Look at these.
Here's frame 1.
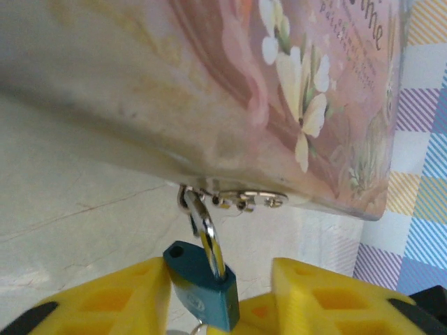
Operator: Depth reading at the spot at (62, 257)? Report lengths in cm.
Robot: 12.4
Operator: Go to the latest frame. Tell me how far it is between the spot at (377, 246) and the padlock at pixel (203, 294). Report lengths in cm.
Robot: 65.0
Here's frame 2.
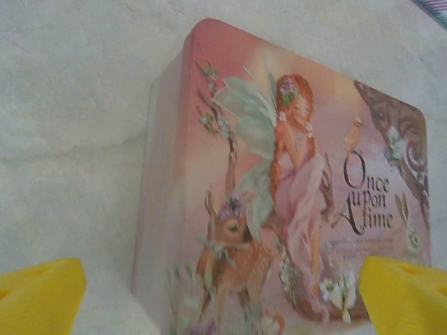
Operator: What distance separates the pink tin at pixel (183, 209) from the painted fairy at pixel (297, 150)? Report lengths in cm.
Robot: 8.2
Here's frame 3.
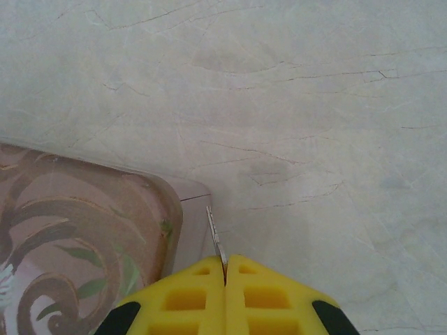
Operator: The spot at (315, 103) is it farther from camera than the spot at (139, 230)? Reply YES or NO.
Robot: YES
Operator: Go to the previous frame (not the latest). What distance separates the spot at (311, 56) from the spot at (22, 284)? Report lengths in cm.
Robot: 33.0
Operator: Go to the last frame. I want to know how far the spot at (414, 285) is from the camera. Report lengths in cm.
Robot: 14.3
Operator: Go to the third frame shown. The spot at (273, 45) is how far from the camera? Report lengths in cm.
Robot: 15.9
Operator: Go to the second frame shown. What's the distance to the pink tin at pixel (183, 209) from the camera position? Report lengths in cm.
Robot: 12.8
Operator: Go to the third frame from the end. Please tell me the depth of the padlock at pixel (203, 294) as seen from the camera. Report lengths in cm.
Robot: 8.4
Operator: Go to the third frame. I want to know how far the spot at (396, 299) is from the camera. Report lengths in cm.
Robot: 14.4
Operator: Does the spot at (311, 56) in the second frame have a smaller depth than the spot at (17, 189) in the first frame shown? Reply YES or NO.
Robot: NO
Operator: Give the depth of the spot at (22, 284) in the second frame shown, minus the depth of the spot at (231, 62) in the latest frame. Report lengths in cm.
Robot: -9.2
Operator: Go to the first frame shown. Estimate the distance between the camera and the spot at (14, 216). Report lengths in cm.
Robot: 10.8
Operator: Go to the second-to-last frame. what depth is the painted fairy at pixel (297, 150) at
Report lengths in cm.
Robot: 16.9
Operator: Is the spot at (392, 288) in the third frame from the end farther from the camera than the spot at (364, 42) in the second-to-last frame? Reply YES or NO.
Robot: YES
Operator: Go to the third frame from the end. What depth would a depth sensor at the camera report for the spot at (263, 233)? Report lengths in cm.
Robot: 26.0
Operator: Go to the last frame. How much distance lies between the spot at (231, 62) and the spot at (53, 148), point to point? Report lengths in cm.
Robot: 12.5
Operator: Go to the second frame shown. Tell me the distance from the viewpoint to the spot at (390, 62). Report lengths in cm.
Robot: 40.1
